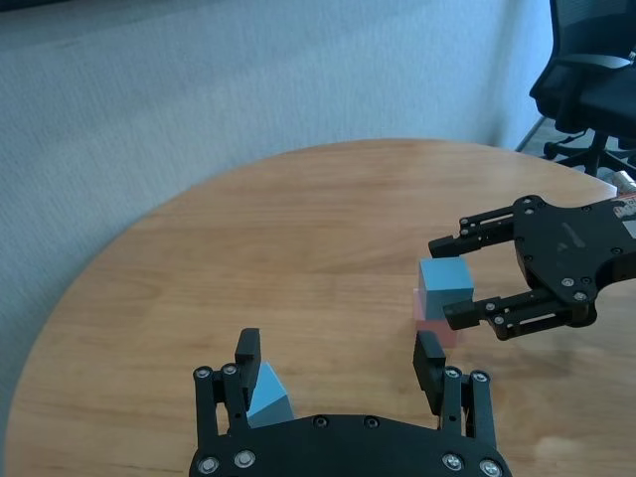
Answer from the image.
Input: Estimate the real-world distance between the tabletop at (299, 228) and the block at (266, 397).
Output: ~226mm.
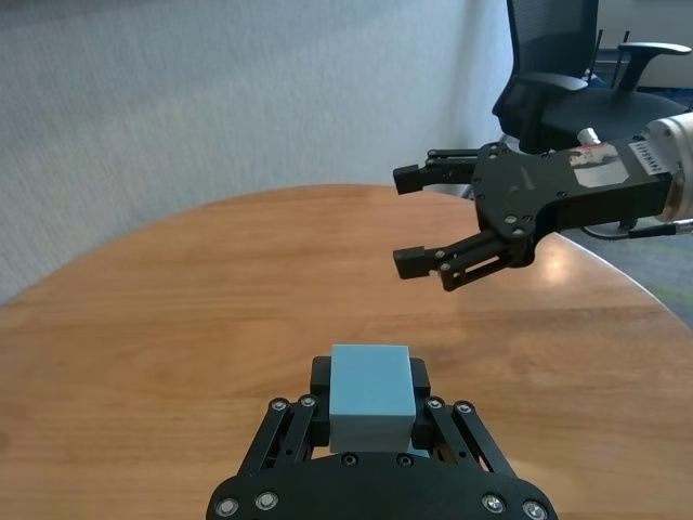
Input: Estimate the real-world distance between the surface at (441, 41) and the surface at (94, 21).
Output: ~1039mm.
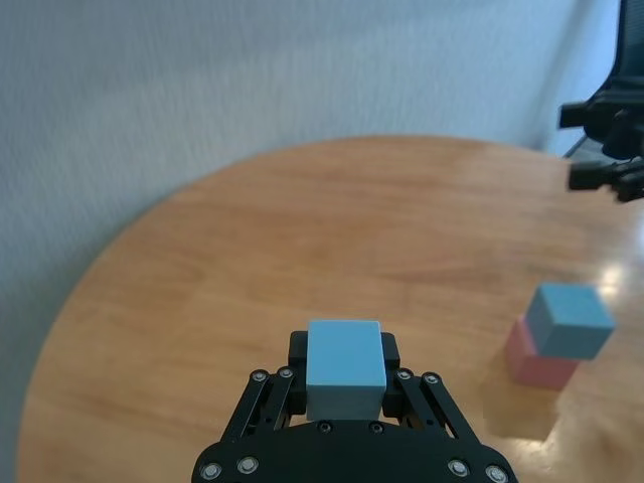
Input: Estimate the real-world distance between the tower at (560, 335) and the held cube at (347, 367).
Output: ~137mm.
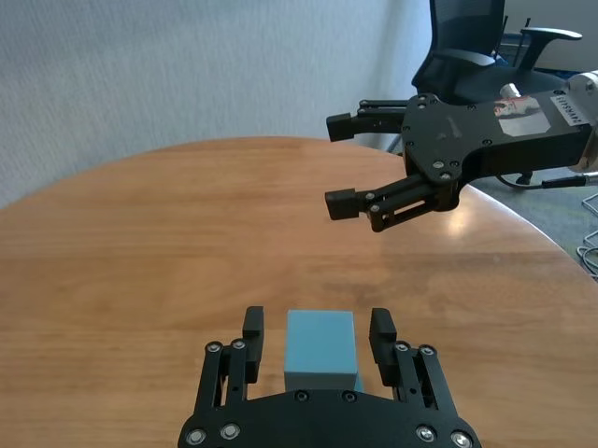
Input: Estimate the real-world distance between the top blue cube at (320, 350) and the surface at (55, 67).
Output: ~431mm.
